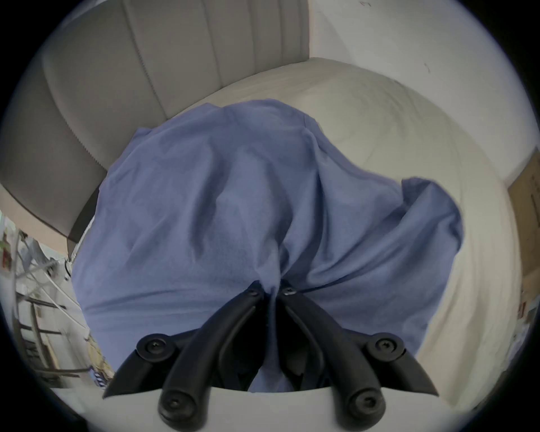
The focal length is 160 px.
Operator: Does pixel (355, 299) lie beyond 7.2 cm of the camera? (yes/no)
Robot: Yes.
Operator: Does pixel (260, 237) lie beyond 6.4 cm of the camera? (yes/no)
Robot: Yes.
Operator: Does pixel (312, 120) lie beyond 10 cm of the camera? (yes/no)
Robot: Yes.
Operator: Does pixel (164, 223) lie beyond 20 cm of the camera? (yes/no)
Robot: No.
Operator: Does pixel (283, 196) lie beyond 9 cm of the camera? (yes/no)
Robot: Yes.
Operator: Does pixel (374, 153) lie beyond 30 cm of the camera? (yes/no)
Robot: No.
